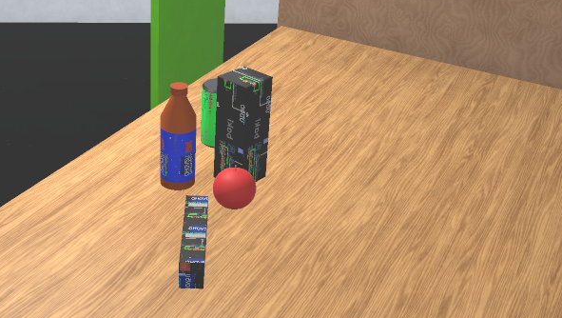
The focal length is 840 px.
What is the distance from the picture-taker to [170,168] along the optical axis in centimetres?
145.8

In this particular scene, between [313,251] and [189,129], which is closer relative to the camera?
[313,251]

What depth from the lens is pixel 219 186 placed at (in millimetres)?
1404

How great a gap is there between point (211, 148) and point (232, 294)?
0.455 meters

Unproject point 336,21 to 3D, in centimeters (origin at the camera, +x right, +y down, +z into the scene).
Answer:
(14.5, -36.1, 219.7)

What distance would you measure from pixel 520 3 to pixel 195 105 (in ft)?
2.660

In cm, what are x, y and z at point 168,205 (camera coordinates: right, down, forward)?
(-19.1, 7.8, 143.4)

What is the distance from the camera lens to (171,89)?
140.9 cm

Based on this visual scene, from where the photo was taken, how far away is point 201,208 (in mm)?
1341

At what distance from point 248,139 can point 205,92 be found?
0.568 feet

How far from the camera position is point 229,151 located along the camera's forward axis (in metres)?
1.477

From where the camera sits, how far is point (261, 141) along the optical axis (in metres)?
1.488

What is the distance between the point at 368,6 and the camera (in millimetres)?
2140

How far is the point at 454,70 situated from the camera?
2.071 meters

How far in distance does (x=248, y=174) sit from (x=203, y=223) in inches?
5.92
